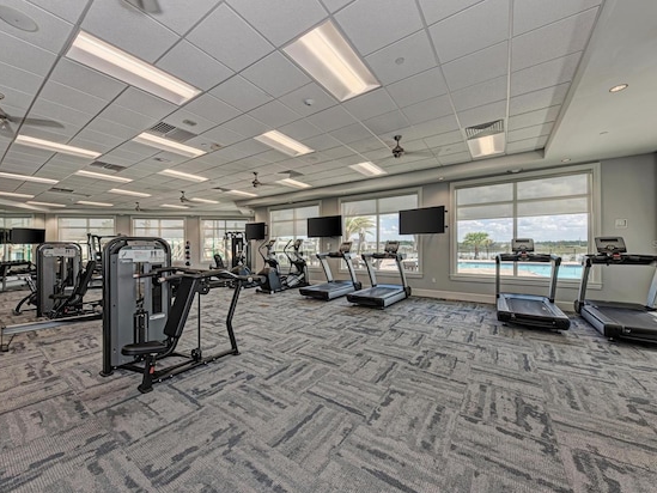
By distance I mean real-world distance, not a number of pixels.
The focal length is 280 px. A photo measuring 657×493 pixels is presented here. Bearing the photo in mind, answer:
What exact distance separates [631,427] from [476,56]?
133 inches

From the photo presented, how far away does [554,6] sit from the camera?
2.29m

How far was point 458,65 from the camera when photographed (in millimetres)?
3028

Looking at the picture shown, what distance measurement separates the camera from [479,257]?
715 cm

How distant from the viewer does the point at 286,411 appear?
2284 millimetres

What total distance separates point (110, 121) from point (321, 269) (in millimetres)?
7173

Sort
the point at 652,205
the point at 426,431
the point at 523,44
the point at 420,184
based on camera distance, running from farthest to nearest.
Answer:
the point at 420,184
the point at 652,205
the point at 523,44
the point at 426,431

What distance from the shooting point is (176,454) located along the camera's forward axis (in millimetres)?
1779

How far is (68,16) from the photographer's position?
2145 mm

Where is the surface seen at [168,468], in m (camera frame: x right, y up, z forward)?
(-0.98, -1.34, 1.66)

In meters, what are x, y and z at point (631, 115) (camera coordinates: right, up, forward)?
(3.93, 1.72, 3.91)

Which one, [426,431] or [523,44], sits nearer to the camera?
[426,431]

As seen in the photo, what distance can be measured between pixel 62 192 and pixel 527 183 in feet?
43.7

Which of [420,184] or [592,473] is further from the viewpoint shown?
[420,184]

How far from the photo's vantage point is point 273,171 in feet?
22.9

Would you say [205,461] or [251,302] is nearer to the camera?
[205,461]

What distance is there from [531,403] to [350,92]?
3.74m

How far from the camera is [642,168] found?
5.50 metres

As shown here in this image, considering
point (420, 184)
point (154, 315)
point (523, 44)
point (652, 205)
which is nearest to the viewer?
point (523, 44)

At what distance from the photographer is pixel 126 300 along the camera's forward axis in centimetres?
294

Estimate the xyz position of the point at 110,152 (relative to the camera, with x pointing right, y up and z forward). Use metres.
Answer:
(-4.40, 1.89, 5.36)

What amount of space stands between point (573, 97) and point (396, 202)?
503cm

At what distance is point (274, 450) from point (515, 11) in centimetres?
375
